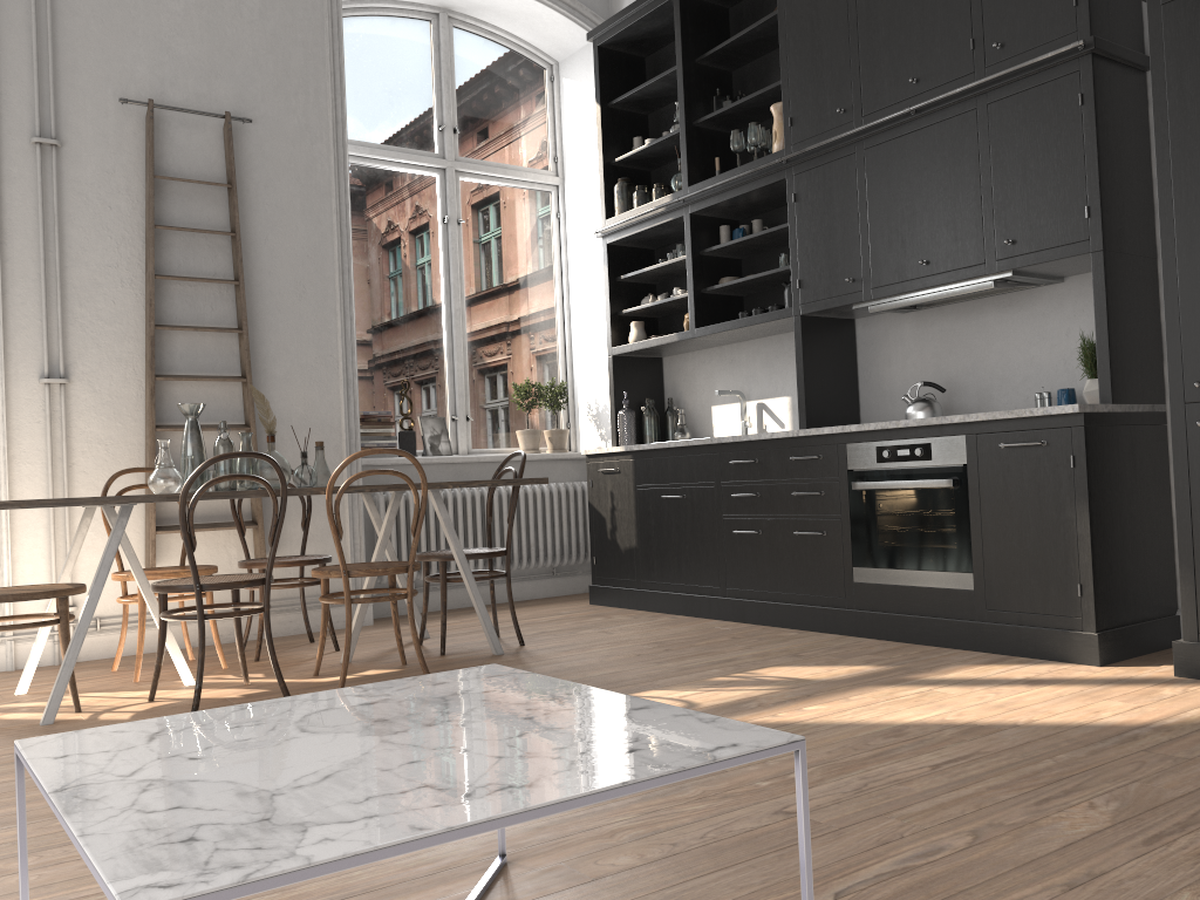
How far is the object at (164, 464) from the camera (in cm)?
414.2
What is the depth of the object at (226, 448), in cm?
440.2
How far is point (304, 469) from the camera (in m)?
4.537
